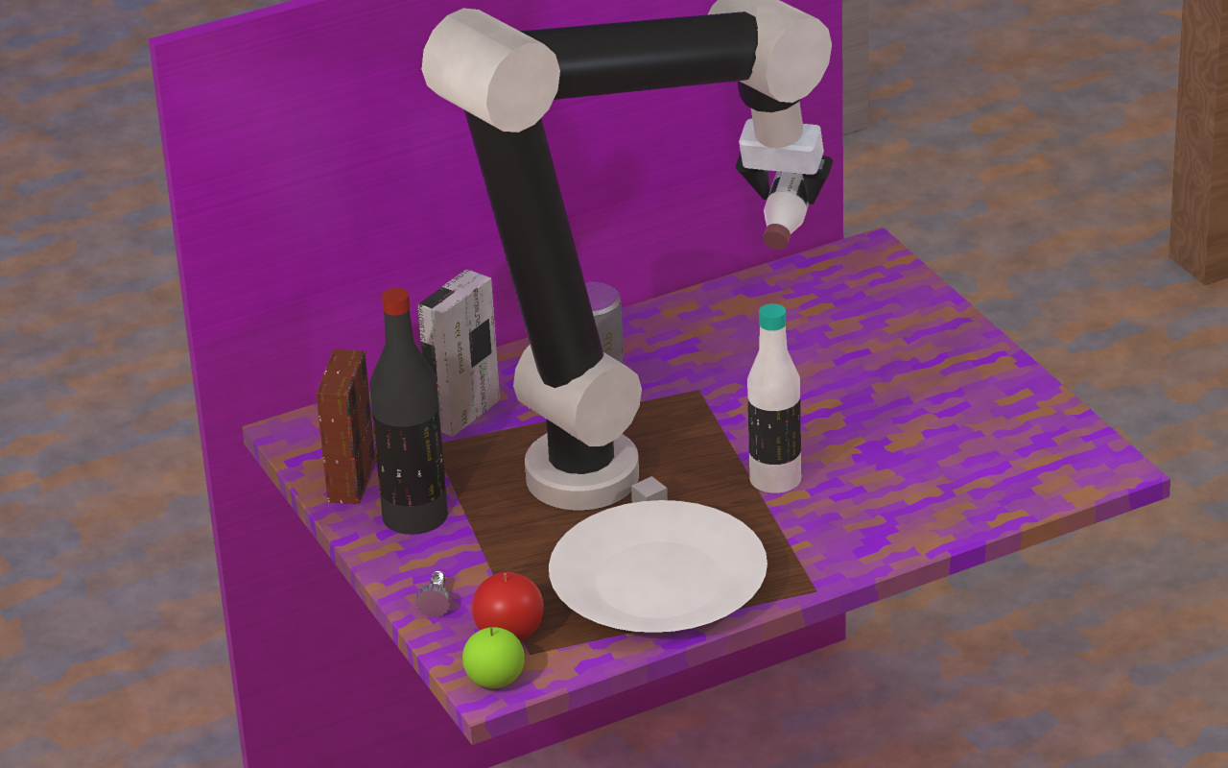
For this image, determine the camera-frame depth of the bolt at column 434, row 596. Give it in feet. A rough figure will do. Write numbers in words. thirteen feet
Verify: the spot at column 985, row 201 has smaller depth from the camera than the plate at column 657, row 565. nope
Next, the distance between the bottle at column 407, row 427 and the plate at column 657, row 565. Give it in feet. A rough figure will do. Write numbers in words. one foot
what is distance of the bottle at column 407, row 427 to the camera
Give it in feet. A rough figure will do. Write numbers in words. thirteen feet
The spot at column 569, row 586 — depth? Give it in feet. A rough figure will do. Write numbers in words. thirteen feet
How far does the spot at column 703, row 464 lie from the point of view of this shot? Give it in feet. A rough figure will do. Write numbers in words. thirteen feet
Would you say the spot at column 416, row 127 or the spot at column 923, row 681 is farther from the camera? the spot at column 923, row 681
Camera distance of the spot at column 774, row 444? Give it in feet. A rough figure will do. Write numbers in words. thirteen feet
